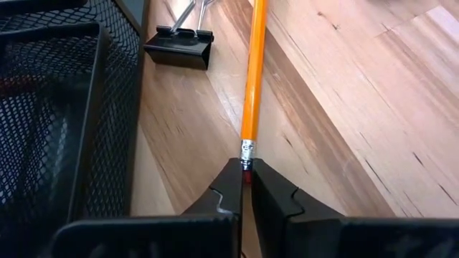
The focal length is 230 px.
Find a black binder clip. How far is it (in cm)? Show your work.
Location: (177, 47)
Edges: (156, 27), (213, 35)
Size in the image = √((213 − 156)² + (35 − 27)²) = 58 px
Physical size ≈ 3.1 cm
Distance = focal length × physical size / size in the image = 230 × 3.1 / 58 = 12.3 cm
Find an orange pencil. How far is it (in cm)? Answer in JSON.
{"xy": [249, 130], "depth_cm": 10.3}
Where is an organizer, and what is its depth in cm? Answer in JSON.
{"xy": [61, 132], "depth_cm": 11.5}
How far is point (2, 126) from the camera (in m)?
0.116
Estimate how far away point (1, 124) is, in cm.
11.6
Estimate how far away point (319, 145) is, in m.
0.106
